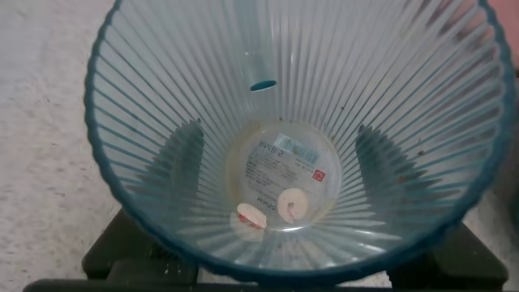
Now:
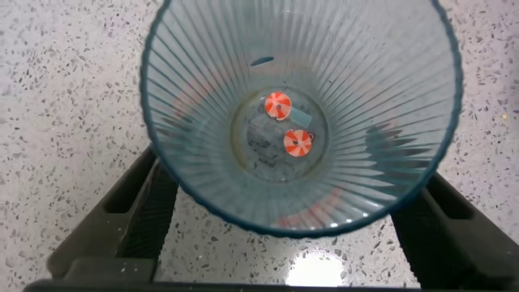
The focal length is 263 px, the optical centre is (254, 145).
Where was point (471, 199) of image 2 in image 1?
hidden
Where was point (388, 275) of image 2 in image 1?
out of view
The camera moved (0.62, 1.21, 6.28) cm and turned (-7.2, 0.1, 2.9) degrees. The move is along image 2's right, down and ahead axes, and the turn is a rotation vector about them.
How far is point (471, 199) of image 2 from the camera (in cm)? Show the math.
Match in image 1: hidden, so can't triangulate
Estimated depth ≈ 16.4 cm
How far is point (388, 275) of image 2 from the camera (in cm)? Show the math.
Match in image 1: out of view, so can't triangulate
Estimated depth ≈ 16.1 cm
